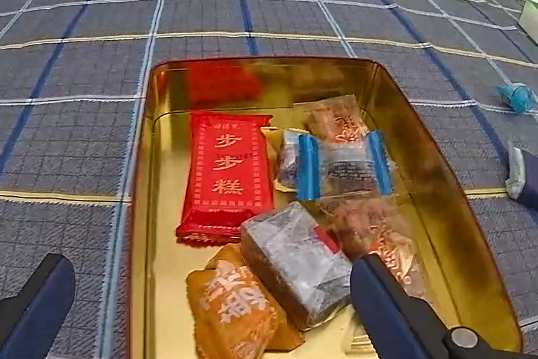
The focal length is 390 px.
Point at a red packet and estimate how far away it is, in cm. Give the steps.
Location: (228, 190)
Opposite edges: (189, 177), (270, 182)
Size in pixels = √((270 - 189)² + (182 - 177)²) = 81 px
Actual size ≈ 5.0 cm
Distance from the camera = focal length · actual size / size in pixels = 390 · 5.0 / 81 = 24.1 cm
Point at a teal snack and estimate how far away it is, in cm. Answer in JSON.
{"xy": [332, 170], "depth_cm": 22.0}
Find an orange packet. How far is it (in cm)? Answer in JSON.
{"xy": [234, 314], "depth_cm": 15.4}
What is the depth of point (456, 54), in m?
0.389
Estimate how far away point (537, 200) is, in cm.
22.2
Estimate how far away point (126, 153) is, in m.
0.276
